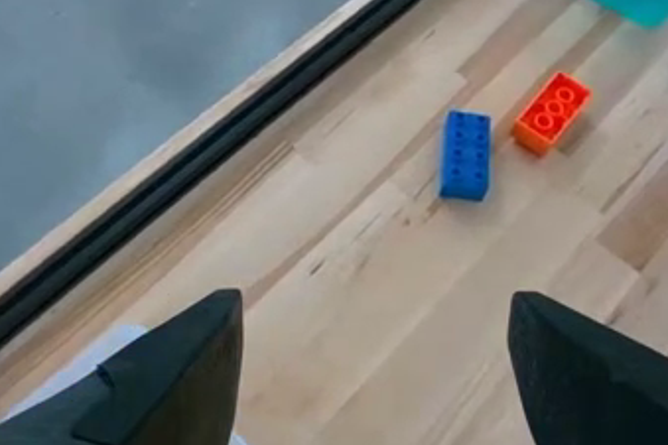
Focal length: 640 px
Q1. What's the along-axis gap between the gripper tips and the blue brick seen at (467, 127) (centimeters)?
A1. 36.5 centimeters more.

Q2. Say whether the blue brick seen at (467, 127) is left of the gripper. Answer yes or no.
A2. No

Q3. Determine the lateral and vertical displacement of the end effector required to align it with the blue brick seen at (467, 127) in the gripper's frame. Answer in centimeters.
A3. Move 9.0 centimeters to the right and 4.5 centimeters down.

